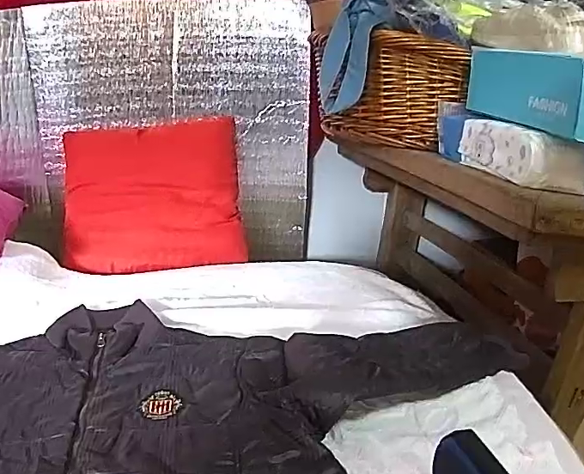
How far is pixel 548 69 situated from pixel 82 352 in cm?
80.1

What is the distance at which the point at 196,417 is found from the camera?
0.581 m

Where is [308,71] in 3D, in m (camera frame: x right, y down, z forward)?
(0.052, -0.430, 1.332)

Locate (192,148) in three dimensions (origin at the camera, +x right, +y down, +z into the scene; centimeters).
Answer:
(-23.9, -21.7, 126.5)

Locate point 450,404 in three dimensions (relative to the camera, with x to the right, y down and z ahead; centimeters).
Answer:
(21.5, 21.5, 65.3)

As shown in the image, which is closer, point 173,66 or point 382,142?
point 382,142

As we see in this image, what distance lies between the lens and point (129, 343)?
0.735 m

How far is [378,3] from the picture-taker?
933 millimetres

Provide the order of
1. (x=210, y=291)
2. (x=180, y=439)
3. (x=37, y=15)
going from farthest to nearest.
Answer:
(x=37, y=15) > (x=210, y=291) > (x=180, y=439)

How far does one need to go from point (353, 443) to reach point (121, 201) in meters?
0.815

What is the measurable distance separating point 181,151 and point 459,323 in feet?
2.521

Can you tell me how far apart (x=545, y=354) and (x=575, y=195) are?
1.218 feet

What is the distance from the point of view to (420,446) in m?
0.570

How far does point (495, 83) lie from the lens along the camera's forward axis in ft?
2.700

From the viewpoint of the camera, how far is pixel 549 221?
2.097ft

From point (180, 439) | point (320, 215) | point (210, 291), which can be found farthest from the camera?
point (320, 215)

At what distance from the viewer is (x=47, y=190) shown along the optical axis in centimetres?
127.2

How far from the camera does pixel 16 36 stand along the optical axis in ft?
3.723

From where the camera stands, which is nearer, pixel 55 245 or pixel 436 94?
pixel 436 94

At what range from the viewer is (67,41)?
117.9cm

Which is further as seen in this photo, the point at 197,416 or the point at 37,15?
the point at 37,15

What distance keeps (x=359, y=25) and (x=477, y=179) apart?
1.285 feet

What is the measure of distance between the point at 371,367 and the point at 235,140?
0.867 metres
